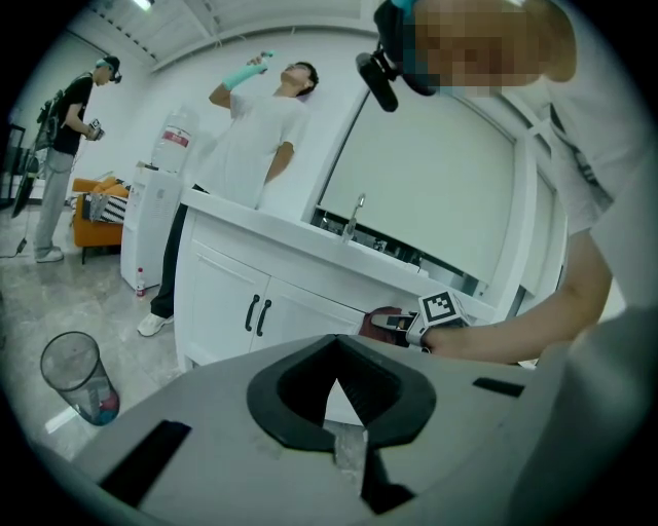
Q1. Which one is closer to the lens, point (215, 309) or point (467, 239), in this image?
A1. I'd say point (215, 309).

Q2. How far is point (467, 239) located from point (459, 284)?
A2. roughly 0.504 m

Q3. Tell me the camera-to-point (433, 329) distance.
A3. Somewhere near 0.242 m.

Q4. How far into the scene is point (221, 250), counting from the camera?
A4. That's 0.374 m.

